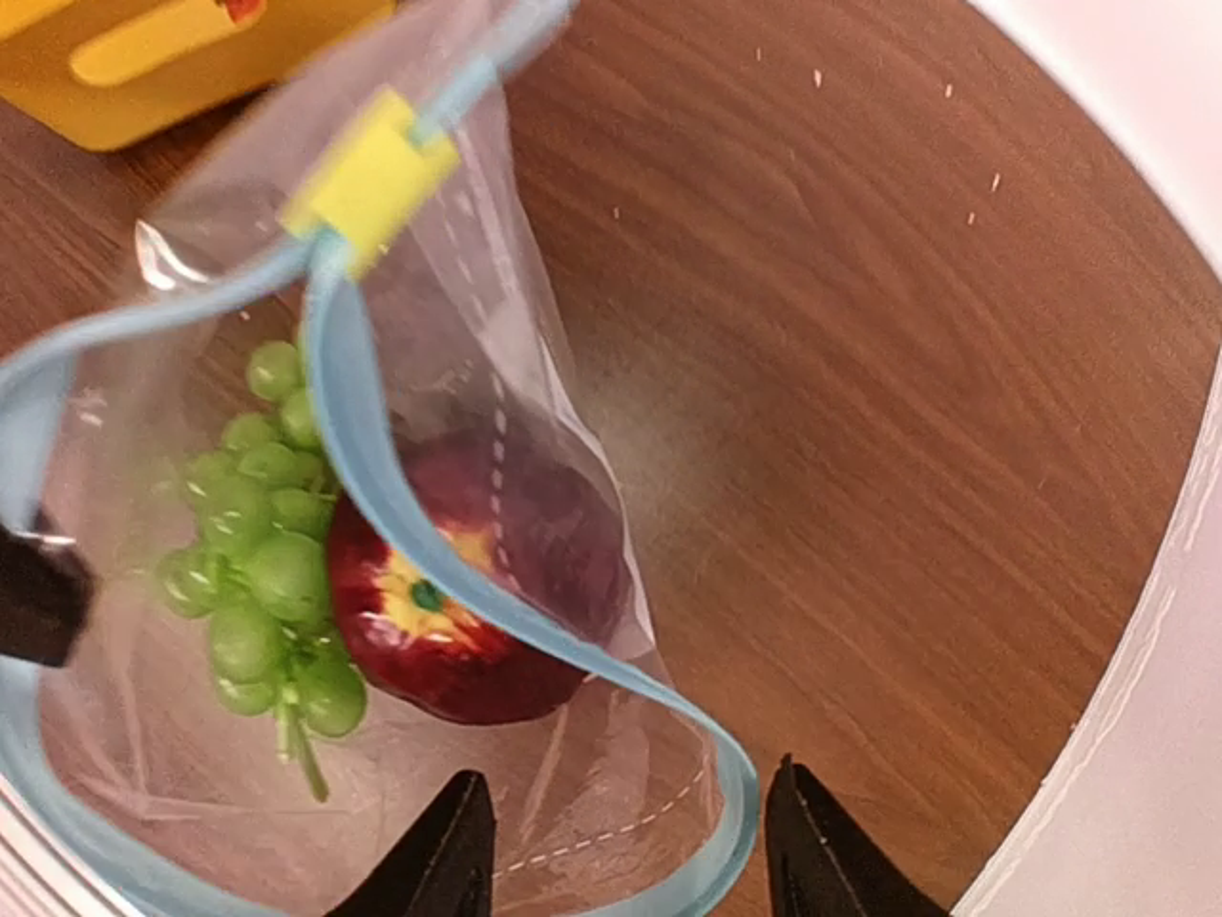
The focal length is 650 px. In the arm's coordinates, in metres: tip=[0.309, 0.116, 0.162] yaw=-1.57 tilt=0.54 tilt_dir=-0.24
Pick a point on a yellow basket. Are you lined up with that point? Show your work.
Yellow basket: pixel (121, 94)
Where the gripper would land: (574, 642)
Offset right in the picture ≈ -0.194 m
Offset up in the picture ≈ 0.216 m
Picture right, in the arm's axes = (cos(yaw), sin(yaw)) = (cos(-1.57), sin(-1.57)) = (0.001, -1.000)
Picture up, in the arm's axes = (-sin(yaw), cos(yaw)) = (1.000, 0.001)
Move = offset right × picture right + offset up × picture up = -0.194 × (0.001, -1.000) + 0.216 × (1.000, 0.001) = (0.216, 0.194) m
New position = tip + move = (0.309, 0.116) + (0.216, 0.194) = (0.525, 0.310) m
Length of the move = √(0.216² + 0.194²) = 0.290 m
Lined up (within 0.02 m)? 0.290 ≥ 0.02, so no
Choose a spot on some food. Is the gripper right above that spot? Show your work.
Food: pixel (417, 644)
Where the gripper would land: (574, 642)
Offset right in the picture ≈ -0.035 m
Offset up in the picture ≈ 0.023 m
Picture right, in the arm's axes = (cos(yaw), sin(yaw)) = (cos(-1.57), sin(-1.57)) = (0.001, -1.000)
Picture up, in the arm's axes = (-sin(yaw), cos(yaw)) = (1.000, 0.001)
Move = offset right × picture right + offset up × picture up = -0.035 × (0.001, -1.000) + 0.023 × (1.000, 0.001) = (0.023, 0.035) m
New position = tip + move = (0.309, 0.116) + (0.023, 0.035) = (0.332, 0.151) m
Length of the move = √(0.023² + 0.035²) = 0.042 m
Lined up (within 0.02 m)? 0.042 ≥ 0.02, so no
